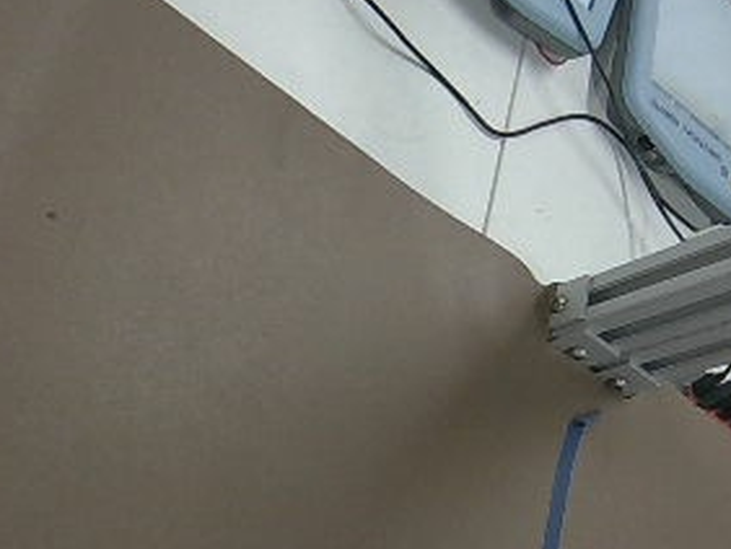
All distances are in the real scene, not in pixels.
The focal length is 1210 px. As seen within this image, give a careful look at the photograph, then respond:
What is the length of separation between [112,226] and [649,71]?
1.785ft

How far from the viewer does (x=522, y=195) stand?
0.801m

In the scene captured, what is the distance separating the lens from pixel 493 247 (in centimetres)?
59.2

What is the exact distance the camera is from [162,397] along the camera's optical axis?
44.4cm

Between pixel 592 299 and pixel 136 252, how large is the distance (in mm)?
236

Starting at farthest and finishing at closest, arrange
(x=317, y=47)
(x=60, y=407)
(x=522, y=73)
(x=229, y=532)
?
1. (x=522, y=73)
2. (x=317, y=47)
3. (x=229, y=532)
4. (x=60, y=407)

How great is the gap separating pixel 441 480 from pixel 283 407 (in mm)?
89

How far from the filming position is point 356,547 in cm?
48.3

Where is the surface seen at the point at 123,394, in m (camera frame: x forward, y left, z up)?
(0.432, 0.088, -0.044)

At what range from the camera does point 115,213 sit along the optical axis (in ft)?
1.493

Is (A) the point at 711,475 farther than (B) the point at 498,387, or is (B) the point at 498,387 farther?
(A) the point at 711,475

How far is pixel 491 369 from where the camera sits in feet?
1.864

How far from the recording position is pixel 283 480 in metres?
0.470

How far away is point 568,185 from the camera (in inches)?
32.98

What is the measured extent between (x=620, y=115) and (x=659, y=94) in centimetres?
4.3

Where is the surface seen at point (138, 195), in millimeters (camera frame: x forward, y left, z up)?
(465, 87, 30)

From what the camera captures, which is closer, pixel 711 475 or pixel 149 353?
pixel 149 353

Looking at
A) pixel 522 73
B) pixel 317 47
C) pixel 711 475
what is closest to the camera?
pixel 711 475

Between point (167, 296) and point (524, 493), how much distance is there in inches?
8.02

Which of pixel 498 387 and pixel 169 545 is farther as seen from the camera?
pixel 498 387

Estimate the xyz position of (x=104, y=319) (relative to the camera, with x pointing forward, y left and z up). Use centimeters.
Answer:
(43.7, 9.5, -1.6)

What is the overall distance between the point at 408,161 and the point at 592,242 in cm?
16.9

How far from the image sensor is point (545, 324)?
23.55 inches
